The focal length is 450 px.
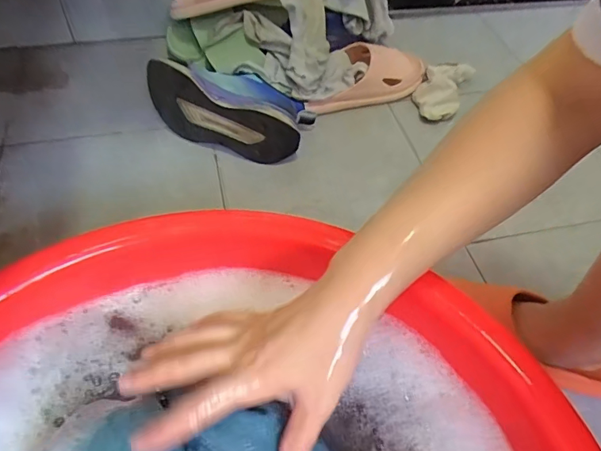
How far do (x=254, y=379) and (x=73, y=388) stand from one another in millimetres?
152

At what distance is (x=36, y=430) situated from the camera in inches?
12.33

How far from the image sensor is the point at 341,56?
751mm

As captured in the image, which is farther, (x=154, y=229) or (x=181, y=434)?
(x=154, y=229)

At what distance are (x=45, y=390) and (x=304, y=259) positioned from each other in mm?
222

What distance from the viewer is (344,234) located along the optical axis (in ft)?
1.260

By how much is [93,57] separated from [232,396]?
0.803 m

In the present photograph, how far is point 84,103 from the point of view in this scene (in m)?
0.773

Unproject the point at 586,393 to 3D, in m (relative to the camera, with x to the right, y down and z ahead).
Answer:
(0.300, 0.176, 0.470)

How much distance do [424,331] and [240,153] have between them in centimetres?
39.0

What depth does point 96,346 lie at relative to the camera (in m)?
0.361

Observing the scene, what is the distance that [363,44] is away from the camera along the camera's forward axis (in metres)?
0.743

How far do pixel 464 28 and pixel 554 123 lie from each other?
76.2 centimetres

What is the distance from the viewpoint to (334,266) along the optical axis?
0.308 m

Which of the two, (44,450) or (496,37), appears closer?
(44,450)

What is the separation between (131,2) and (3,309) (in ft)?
2.270

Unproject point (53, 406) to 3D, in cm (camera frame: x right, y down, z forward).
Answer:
(-17.9, 13.2, 32.5)

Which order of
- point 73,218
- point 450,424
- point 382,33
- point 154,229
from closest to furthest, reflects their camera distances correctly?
point 450,424 < point 154,229 < point 73,218 < point 382,33

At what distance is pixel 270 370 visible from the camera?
0.284 m

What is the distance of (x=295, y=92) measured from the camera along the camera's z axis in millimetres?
705

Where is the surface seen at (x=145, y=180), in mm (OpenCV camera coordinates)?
(-217, -63, 628)

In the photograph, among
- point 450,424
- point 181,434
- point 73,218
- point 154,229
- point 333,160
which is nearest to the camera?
point 181,434

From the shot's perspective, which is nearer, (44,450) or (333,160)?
(44,450)
